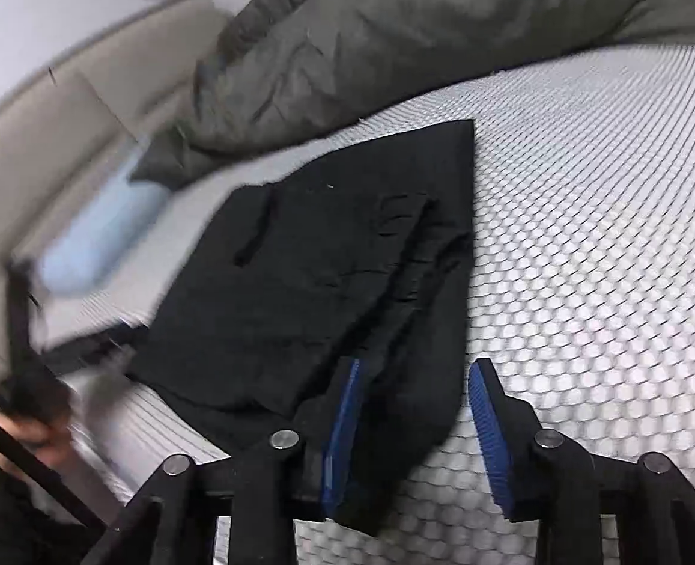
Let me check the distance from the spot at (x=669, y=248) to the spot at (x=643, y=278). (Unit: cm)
About 3.0 cm.
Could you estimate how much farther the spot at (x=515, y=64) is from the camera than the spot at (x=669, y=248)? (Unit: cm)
About 27.2 cm.
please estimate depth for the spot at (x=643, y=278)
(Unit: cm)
About 15.3 cm.
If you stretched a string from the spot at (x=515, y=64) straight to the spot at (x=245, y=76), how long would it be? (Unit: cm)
About 52.1 cm.
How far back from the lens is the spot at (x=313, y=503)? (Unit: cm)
About 6.7 cm.
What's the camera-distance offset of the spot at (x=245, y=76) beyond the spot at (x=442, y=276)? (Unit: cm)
About 44.7 cm.
